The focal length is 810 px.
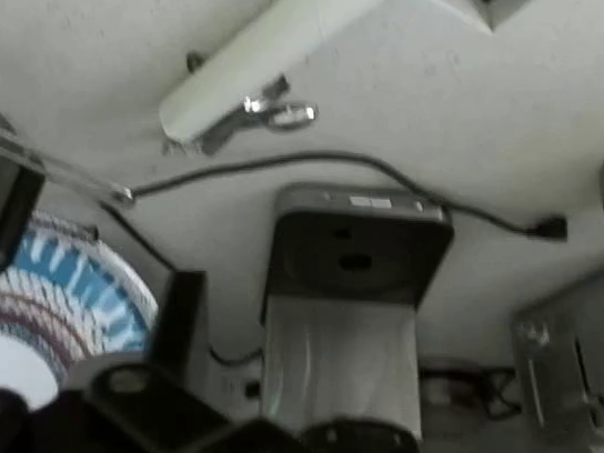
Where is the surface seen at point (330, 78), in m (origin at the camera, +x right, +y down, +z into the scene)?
(0.022, -0.117, 0.640)

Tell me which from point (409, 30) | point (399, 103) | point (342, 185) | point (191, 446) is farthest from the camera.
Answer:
point (342, 185)

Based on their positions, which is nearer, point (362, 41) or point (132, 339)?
point (362, 41)

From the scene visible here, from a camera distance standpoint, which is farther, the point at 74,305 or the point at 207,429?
the point at 74,305

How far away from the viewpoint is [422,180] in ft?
2.500

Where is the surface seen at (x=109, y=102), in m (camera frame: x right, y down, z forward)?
(-0.153, -0.098, 0.639)

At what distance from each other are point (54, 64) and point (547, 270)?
558 millimetres

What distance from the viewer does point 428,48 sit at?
0.613 meters

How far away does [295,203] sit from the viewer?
2.460 ft

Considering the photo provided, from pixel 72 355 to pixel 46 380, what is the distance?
1.45 inches

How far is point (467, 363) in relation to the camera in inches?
42.91

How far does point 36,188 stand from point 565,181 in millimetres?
476

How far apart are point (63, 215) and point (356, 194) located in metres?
0.288

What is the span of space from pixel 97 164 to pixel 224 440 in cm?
64.2

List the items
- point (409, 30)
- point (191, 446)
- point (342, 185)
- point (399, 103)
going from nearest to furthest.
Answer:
point (191, 446) < point (409, 30) < point (399, 103) < point (342, 185)

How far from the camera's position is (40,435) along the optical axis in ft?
0.363

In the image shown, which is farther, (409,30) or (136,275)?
(136,275)

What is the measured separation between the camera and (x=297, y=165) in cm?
73.2

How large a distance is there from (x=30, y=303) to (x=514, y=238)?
1.605ft

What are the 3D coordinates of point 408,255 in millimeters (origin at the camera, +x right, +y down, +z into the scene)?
(104, 29, 811)

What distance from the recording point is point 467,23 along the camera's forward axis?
59.0cm

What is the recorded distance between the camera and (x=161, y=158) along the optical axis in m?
0.701

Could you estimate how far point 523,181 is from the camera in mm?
761
